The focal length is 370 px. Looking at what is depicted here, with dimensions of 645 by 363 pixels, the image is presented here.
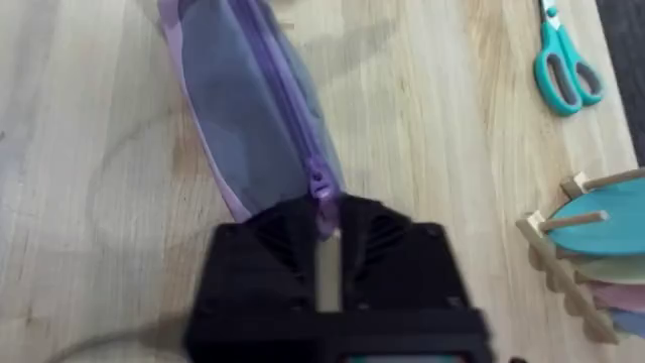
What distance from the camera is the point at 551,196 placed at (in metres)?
0.346

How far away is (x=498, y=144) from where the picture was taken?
13.66 inches

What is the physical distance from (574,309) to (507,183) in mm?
122

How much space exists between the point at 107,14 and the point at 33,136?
0.110 metres

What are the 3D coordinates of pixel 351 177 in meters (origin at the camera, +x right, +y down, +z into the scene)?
(0.020, 0.002, 0.303)

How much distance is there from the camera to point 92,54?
0.280 metres

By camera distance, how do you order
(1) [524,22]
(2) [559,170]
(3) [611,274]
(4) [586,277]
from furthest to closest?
(1) [524,22], (2) [559,170], (4) [586,277], (3) [611,274]

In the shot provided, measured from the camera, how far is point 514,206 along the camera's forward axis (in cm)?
33.3

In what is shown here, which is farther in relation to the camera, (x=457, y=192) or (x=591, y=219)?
(x=457, y=192)

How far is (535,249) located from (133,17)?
0.391m

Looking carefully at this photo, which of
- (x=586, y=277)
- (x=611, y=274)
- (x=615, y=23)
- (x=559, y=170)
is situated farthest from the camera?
(x=615, y=23)

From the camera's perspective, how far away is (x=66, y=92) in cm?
26.8

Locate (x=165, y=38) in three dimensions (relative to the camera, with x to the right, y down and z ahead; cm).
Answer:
(-13.0, -11.1, 29.6)

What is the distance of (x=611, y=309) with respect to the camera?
0.967 feet

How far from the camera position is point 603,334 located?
31.3 centimetres

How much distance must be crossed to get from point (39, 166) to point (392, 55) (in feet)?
0.965

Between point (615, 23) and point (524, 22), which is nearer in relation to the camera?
point (524, 22)

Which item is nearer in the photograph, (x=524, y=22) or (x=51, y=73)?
(x=51, y=73)

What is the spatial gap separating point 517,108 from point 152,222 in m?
0.343

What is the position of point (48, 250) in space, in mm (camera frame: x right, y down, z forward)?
(-181, 49, 240)

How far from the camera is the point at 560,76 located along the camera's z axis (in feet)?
1.249

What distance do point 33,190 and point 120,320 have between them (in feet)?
0.345

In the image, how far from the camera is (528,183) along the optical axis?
13.53 inches
